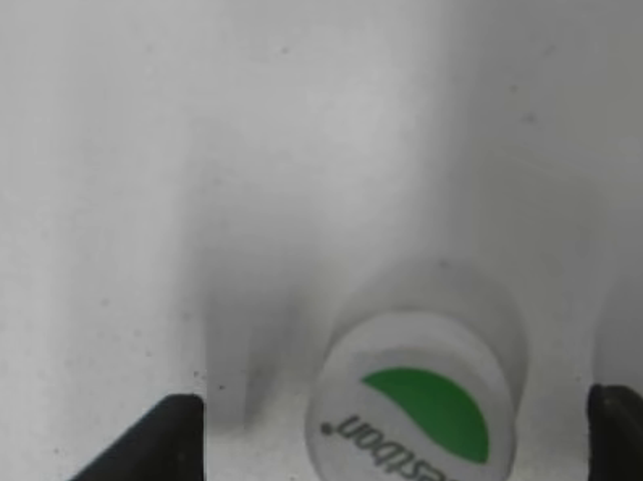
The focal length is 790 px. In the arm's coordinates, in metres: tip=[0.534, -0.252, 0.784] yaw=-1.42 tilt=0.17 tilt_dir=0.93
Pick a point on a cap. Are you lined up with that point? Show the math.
Cap: pixel (411, 415)
Going straight down, the gripper lands at: (396, 454)
Gap right in the image ≈ 0.004 m
Gap up in the image ≈ 0.011 m
Image right, in the arm's axes = (cos(yaw), sin(yaw)) = (cos(-1.42), sin(-1.42)) = (0.150, -0.989)
Image up, in the arm's axes = (-sin(yaw), cos(yaw)) = (0.989, 0.150)
Move = gap right × image right + gap up × image up = 0.004 × (0.150, -0.989) + 0.011 × (0.989, 0.150) = (0.011, -0.002) m
Target = tip + move = (0.534, -0.252) + (0.011, -0.002) = (0.545, -0.254) m
Distance to move = √(0.011² + (-0.002)²) = 0.011 m
Lined up (within 0.02 m)? 0.011 < 0.02, so yes
